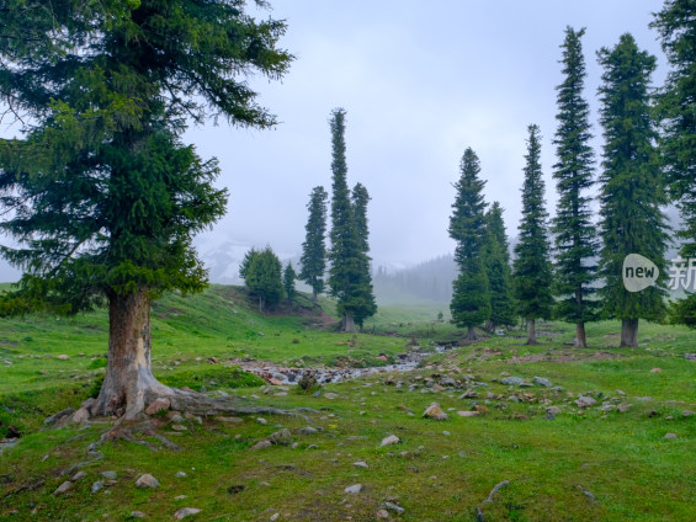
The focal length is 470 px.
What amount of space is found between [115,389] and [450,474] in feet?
26.2

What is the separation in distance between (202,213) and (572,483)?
927 cm

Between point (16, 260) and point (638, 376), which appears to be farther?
point (638, 376)

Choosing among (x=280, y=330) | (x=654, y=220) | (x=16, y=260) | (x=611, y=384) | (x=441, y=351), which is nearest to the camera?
(x=16, y=260)

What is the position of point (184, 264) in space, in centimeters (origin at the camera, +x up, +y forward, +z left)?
(-9, 1114, 363)

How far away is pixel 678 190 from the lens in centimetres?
1869

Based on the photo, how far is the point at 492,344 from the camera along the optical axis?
1484 inches

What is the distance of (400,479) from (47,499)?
17.0ft

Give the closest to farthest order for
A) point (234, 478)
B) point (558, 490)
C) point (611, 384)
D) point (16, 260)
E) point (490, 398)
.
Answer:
point (558, 490) → point (234, 478) → point (16, 260) → point (490, 398) → point (611, 384)

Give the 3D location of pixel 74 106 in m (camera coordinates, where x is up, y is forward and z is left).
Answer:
(3.12, 10.37, 5.47)

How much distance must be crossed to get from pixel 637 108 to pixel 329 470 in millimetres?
32096

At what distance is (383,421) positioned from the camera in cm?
1113

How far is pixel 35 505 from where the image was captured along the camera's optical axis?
7.28 meters

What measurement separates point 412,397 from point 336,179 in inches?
1961

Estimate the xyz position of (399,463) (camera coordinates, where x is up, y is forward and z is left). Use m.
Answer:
(-3.36, 7.64, -0.88)

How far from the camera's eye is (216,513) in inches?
250

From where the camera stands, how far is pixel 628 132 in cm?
2964

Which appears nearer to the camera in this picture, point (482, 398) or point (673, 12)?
point (482, 398)

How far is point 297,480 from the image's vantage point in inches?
281

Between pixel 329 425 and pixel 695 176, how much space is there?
18.3 meters

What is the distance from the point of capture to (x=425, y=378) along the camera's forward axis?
17.3m

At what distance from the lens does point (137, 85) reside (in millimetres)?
10976

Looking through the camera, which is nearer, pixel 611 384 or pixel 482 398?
pixel 482 398
